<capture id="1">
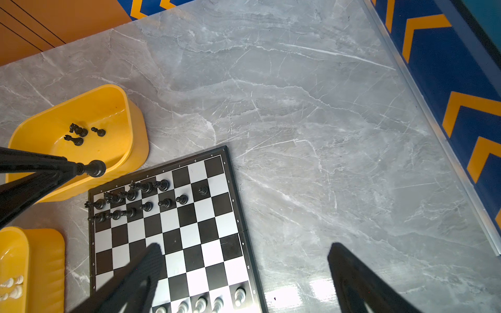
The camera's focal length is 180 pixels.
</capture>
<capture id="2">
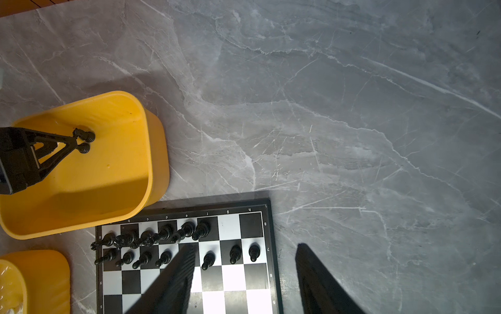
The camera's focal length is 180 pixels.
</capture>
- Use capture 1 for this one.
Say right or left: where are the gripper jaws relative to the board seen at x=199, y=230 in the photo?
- right
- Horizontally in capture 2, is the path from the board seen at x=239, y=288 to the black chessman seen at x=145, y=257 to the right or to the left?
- left
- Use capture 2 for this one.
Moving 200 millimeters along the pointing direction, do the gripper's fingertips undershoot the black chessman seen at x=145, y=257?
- no
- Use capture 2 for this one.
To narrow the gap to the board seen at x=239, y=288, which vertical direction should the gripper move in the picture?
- down
